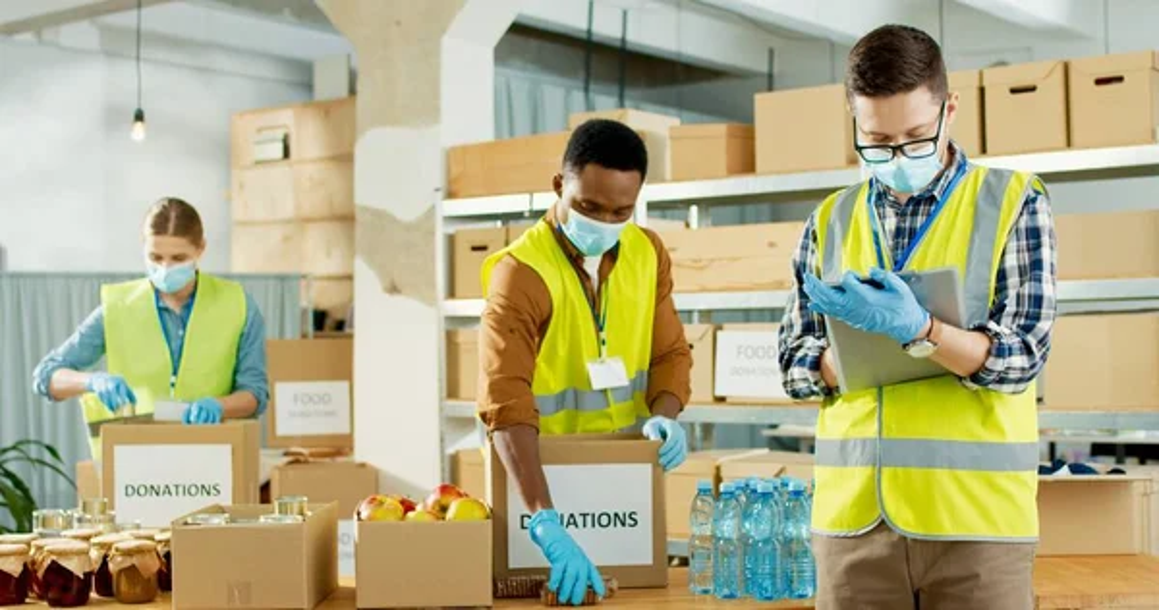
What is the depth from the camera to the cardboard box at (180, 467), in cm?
338.9
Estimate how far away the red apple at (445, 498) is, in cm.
271.7
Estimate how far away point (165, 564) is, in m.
2.873
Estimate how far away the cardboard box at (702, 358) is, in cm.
518.0
